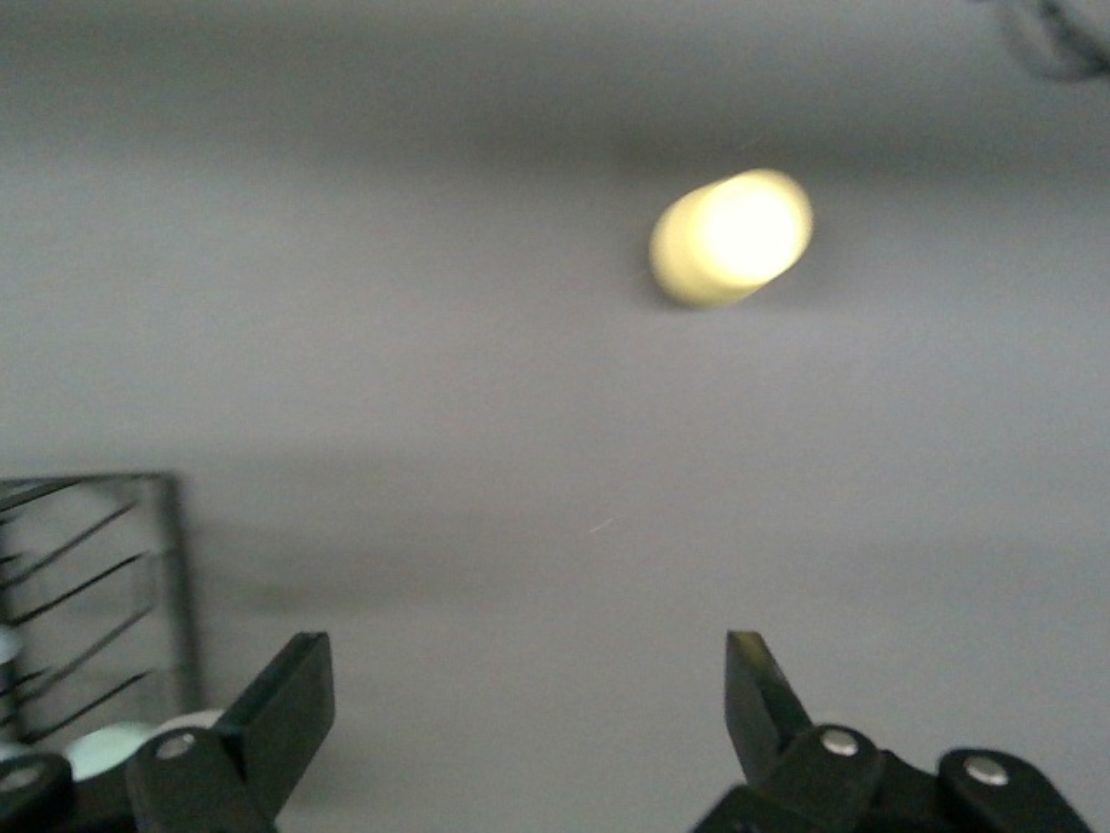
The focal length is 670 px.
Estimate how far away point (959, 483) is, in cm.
46.4
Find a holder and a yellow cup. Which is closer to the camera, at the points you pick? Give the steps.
Holder: at (94, 590), depth: about 47.1 cm
Yellow cup: at (731, 235), depth: about 35.0 cm
Comparison: 35.0 < 47.1
Closer: yellow cup
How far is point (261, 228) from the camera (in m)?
0.433
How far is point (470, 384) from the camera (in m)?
0.450
